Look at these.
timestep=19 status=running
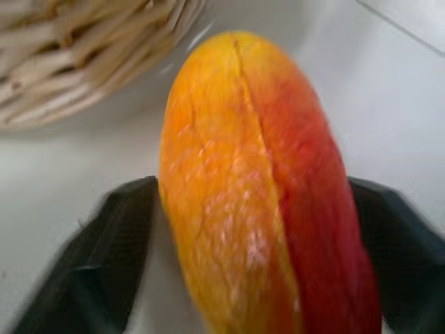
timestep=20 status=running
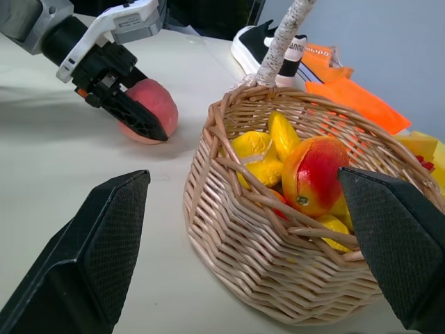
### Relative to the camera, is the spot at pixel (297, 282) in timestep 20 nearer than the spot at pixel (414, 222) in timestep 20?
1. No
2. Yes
1

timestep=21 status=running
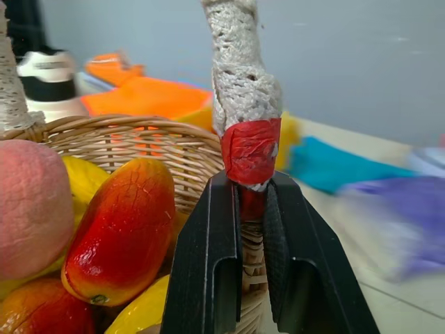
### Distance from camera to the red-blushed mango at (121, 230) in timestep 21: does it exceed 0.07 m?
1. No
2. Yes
2

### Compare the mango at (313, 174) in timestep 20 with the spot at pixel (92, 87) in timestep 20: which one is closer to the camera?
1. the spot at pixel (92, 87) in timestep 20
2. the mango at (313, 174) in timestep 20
2

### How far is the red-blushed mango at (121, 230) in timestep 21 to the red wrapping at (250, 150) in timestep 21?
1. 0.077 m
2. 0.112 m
1

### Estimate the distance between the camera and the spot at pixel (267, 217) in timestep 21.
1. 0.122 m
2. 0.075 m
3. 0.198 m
2

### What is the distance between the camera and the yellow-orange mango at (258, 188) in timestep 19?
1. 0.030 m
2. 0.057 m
2

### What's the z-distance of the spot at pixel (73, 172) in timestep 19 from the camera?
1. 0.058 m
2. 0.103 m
2

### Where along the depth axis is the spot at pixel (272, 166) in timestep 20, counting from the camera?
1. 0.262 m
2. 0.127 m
1

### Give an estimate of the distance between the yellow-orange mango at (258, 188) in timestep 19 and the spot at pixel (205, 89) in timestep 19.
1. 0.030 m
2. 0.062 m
1

